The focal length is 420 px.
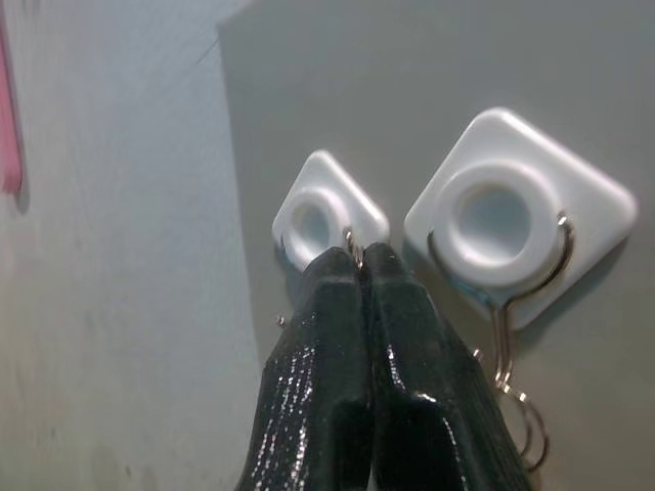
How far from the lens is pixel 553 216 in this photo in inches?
3.37

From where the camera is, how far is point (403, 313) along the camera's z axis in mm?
72

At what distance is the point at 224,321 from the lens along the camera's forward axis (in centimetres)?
19.5

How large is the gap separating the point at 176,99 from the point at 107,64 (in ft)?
0.284

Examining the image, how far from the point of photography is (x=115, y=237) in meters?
0.265

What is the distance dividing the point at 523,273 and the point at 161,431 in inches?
9.60

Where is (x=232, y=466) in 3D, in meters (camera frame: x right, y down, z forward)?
(-0.047, 0.112, 0.205)

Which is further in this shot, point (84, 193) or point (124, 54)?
point (84, 193)

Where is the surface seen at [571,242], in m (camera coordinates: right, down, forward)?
(0.051, 0.000, 0.086)

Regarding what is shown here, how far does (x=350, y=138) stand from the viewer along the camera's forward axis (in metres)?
0.130

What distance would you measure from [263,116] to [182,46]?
2.71 inches

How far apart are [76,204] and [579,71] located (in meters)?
0.328

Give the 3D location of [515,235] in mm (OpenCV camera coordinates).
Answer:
(42, -1, 93)

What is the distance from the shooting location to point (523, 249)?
0.295 feet

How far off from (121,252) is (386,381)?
9.63 inches

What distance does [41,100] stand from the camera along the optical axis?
34.7 cm

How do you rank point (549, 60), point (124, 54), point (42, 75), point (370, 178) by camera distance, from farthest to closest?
point (42, 75)
point (124, 54)
point (370, 178)
point (549, 60)

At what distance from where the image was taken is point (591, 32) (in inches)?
3.33

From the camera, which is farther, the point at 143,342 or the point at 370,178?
the point at 143,342

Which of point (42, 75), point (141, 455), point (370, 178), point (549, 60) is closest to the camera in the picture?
point (549, 60)

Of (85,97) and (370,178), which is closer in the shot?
(370,178)

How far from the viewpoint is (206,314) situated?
0.205m

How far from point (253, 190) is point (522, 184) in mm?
106
